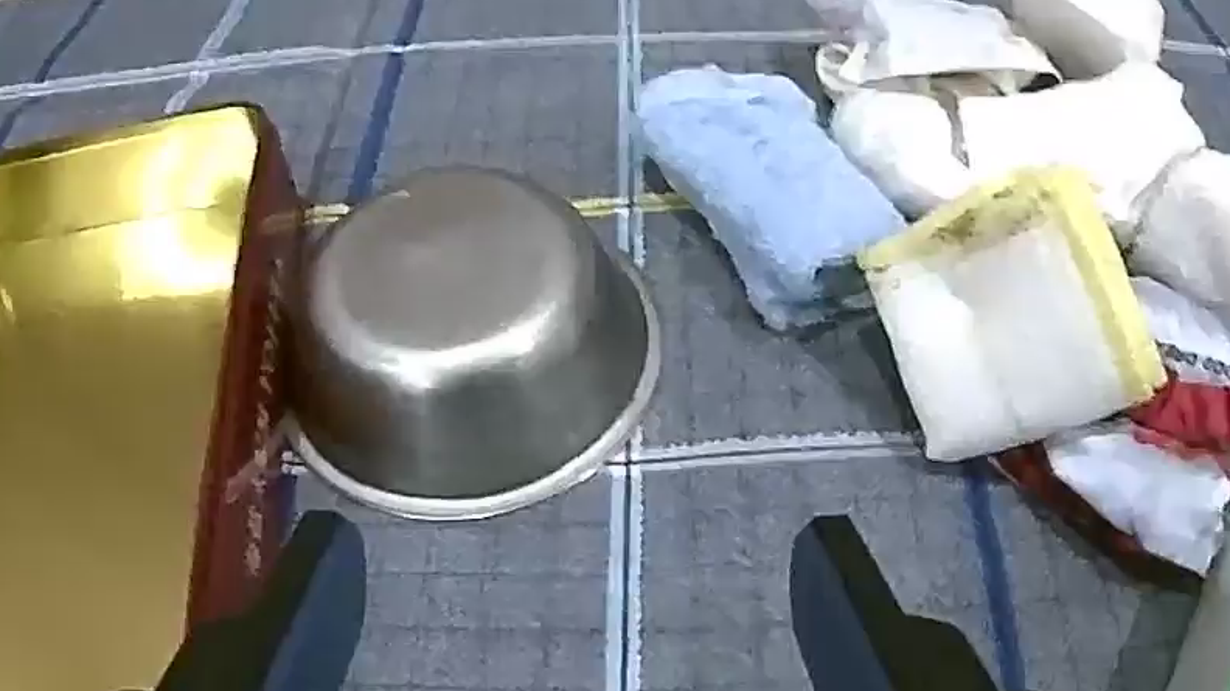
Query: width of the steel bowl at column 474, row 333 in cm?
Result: 11.4 cm
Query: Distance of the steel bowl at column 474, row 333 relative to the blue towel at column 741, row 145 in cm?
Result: 11.9 cm
